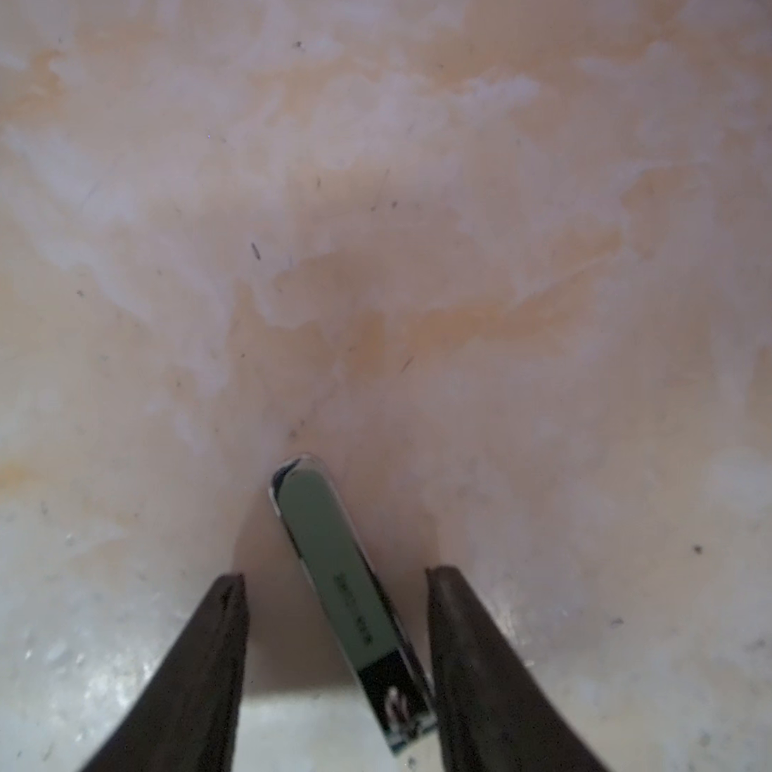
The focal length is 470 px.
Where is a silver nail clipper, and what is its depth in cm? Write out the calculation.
Position in the image: (323, 526)
Endpoints: (326, 617), (383, 589)
Apparent span = sqrt((383 - 326)^2 + (617 - 589)^2) = 64 px
True span: about 1.3 cm
Distance from the camera = focal length * true span / apparent span = 470 * 1.3 / 64 = 9.5 cm
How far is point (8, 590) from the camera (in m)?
0.099
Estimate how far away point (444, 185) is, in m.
0.101
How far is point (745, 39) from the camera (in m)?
0.102
